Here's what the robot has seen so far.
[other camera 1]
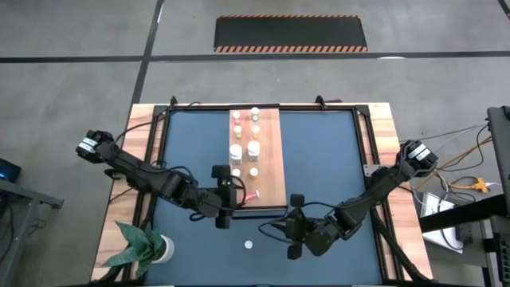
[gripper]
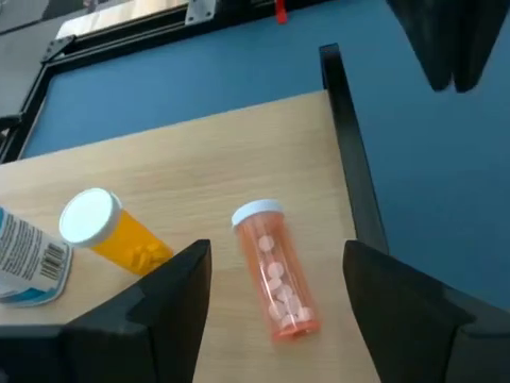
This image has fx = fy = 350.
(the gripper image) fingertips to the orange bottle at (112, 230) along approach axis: 1 inch
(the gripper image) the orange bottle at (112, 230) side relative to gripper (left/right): Left
